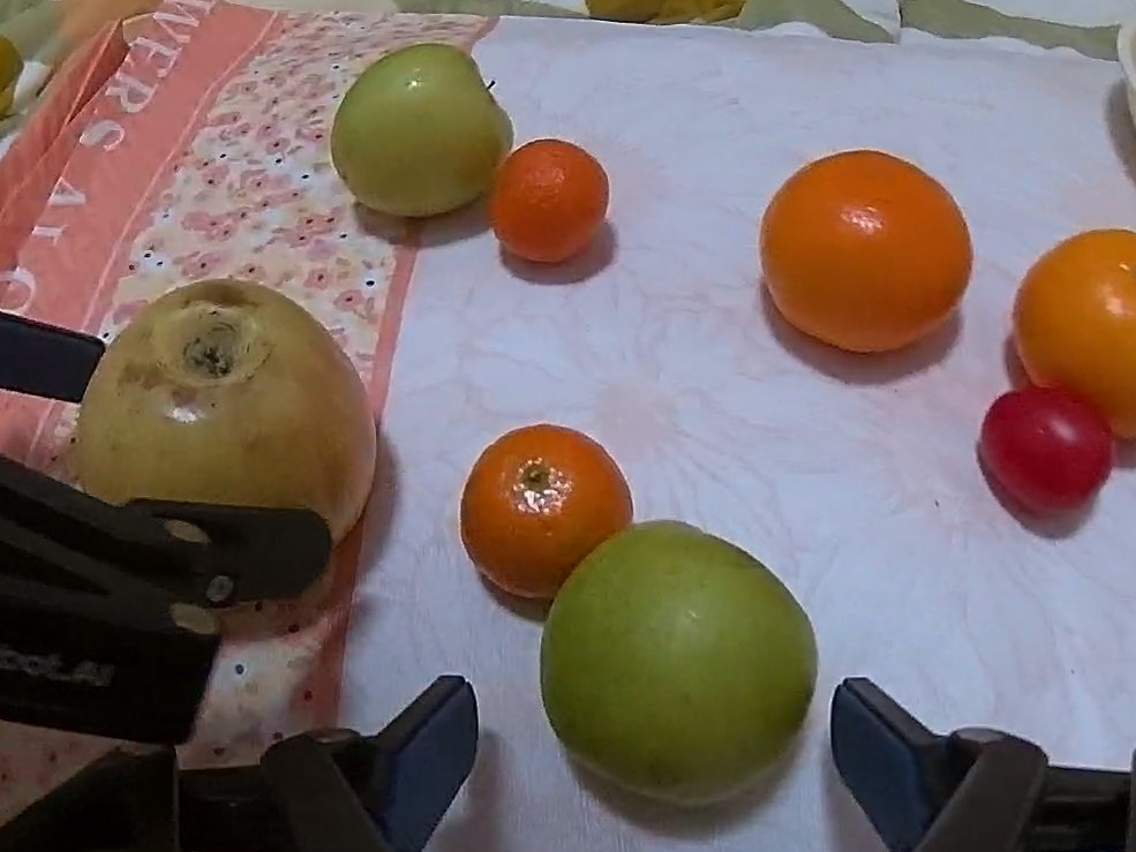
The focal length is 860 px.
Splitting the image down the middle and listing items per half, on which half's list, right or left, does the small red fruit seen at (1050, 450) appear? right
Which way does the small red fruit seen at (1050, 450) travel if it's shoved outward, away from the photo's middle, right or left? right
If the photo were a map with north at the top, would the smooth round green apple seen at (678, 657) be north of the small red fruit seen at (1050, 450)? no
